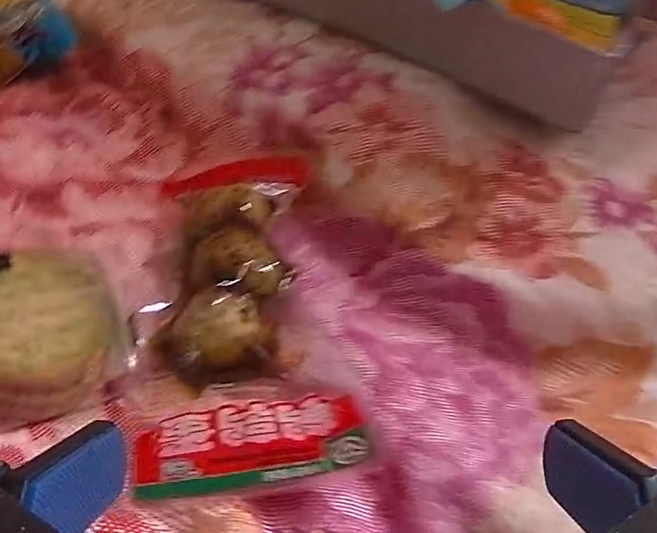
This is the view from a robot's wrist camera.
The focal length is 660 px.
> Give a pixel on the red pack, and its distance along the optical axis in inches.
x=253, y=446, 6.4 inches
